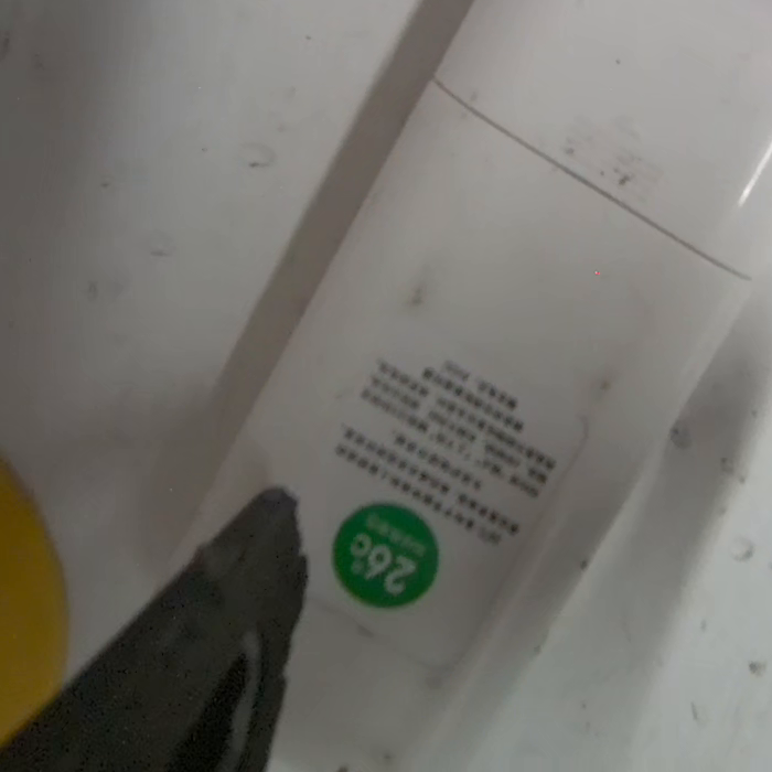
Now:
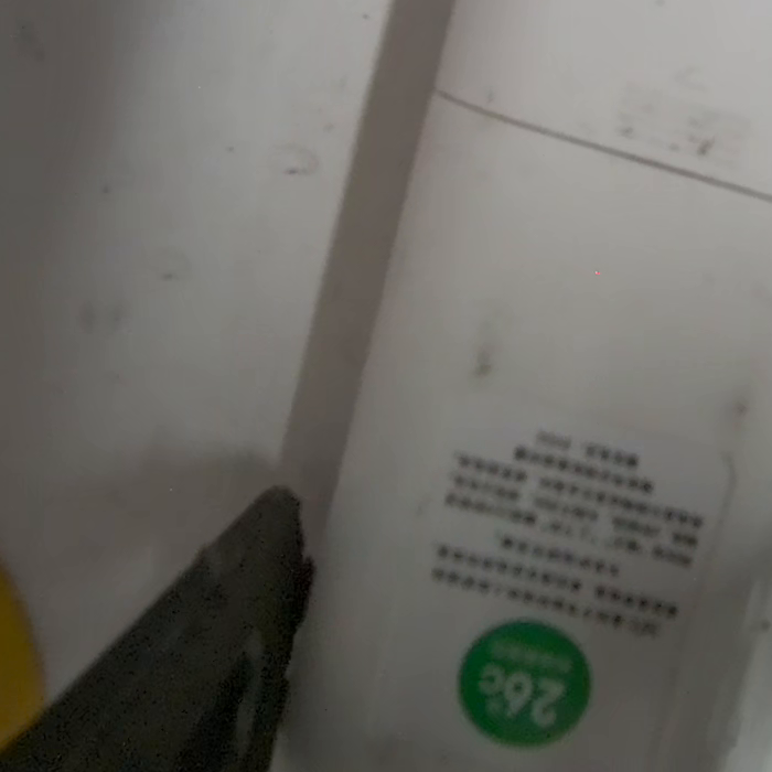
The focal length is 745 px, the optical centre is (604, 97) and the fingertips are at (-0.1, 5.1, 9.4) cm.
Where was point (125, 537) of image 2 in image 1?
[124, 468]
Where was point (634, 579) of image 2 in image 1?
[491, 495]
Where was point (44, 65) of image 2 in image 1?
[51, 85]
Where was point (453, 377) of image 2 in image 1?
[392, 302]
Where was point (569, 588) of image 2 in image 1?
[439, 489]
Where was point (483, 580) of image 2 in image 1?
[374, 464]
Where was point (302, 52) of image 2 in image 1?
[256, 68]
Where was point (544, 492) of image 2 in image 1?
[438, 408]
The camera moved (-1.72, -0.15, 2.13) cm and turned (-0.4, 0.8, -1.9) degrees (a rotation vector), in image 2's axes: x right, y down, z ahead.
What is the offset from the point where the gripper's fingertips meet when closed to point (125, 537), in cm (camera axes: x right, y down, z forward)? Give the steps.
Match in image 1: (124, 468)
Lens distortion: small
Without the rotation = (124, 468) rotated by (0.4, -0.8, 1.9) degrees = (99, 449)
Parallax in y = 449 - 537 = -88 px
Pixels from centre = 449 - 97 = 352 px
Depth = (focal length * move down - pixels from centre * move ahead) / parallax = (745 * (-0.15) - 352 * 2.13) / (-88) = (-111.75 - 749.76) / (-88) = -861.51 / (-88) = 9.8 cm
Right of the camera ≈ -6.3 cm
Down from the camera ≈ 5.4 cm
Offset = (right, down, depth) - fingertips = (-6.3, 5.4, 9.8) - (-0.1, 5.1, 9.4) = (-6.2, 0.3, 0.4) cm
Is that point where the fingertips would close? no
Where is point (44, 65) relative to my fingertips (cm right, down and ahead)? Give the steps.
Match in image 1: (51, 85)
Lens distortion: small
Without the rotation = (51, 85) rotated by (0.4, -0.8, 1.9) degrees = (35, 61)
Parallax in x = 35 - 44 = -9 px, too small to triangulate
Depth ≈ 9.4 cm
Right of the camera = (x - centre x) * depth / focal length = (44 - 604) * 9.4 / 745 = -7.1 cm
Down from the camera = (y - centre y) * depth / focal length = (65 - 97) * 9.4 / 745 = -0.4 cm
Offset = (right, down, depth) - fingertips = (-7.1, -0.4, 9.4) - (-0.1, 5.1, 9.4) = (-7.0, -5.5, 0.0) cm
Is that point where the fingertips would close? no
